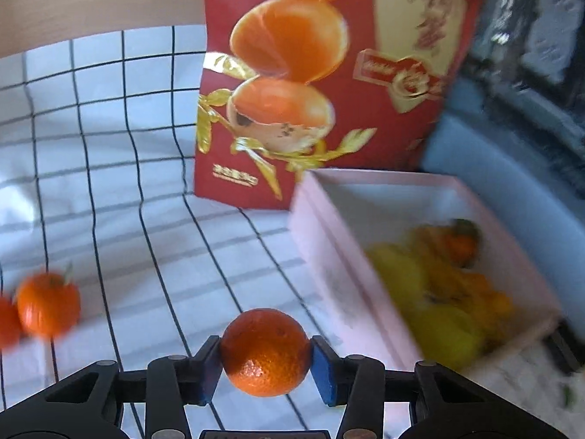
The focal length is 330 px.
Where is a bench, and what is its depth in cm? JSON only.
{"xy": [88, 172], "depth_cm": 24.5}
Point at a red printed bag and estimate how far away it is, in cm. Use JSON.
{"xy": [306, 85], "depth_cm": 22.6}
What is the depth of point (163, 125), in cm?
29.7
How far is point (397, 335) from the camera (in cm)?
16.9
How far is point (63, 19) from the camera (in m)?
0.18
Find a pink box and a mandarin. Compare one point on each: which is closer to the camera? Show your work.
Pink box: pixel (332, 246), depth ≈ 23.0 cm
Mandarin: pixel (266, 351), depth ≈ 12.8 cm
Depths: 12.8 < 23.0
Closer to the camera: mandarin
